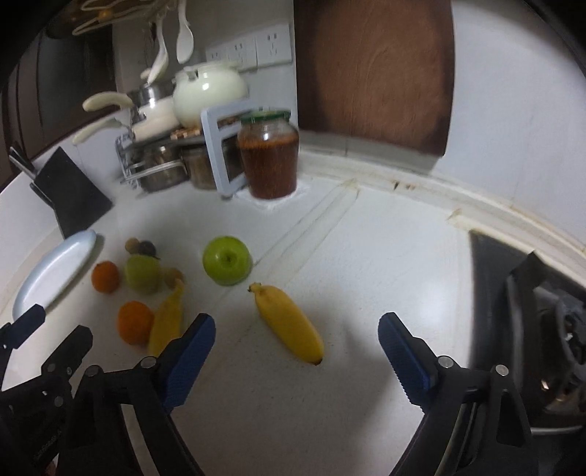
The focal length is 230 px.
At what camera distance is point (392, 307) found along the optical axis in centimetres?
20.7

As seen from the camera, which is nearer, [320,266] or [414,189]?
[320,266]

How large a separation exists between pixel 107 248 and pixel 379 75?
54.7 cm

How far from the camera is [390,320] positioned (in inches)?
3.81

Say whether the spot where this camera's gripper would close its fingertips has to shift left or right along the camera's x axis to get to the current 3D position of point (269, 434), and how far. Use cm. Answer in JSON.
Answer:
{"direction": "left", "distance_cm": 2.1}

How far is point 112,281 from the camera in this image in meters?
0.235

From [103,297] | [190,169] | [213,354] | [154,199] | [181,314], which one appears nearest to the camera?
[213,354]

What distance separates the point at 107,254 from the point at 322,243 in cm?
37.3

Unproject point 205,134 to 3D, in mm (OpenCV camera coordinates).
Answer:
(-140, -182, 295)

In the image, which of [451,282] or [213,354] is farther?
[451,282]

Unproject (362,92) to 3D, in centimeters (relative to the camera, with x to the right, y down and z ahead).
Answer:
(10.3, -25.0, 27.8)

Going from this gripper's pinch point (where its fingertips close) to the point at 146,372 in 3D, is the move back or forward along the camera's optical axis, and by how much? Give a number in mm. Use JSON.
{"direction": "back", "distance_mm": 69}

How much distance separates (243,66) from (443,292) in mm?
548

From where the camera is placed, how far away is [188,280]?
25.0cm

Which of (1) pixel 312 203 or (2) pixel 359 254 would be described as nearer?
(2) pixel 359 254

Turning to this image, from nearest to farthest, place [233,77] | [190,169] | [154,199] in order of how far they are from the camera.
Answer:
1. [233,77]
2. [190,169]
3. [154,199]

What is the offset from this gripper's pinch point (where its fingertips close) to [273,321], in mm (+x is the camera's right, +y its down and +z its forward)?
(-20, 22, 56)

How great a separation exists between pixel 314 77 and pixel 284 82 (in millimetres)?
89

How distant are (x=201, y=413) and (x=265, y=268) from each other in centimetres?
17.0

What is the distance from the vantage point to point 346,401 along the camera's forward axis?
144 mm

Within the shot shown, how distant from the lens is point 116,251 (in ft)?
1.001

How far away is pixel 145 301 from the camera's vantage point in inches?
8.92

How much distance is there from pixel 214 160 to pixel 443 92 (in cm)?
36.7

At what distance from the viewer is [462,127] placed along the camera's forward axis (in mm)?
241

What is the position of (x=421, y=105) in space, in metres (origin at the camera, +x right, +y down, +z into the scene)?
(0.184, -0.215, 0.241)

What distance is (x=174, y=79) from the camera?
298mm

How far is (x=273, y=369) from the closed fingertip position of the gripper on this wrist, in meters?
0.076
